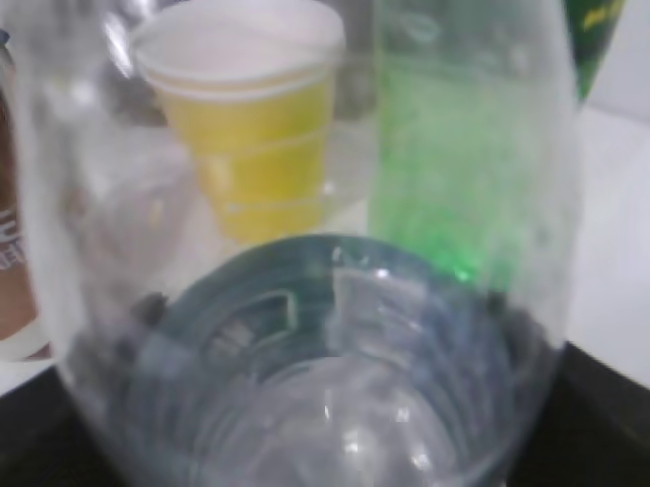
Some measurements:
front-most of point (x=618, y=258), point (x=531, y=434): point (x=531, y=434)
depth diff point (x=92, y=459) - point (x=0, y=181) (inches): -2
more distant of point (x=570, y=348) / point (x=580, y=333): point (x=580, y=333)
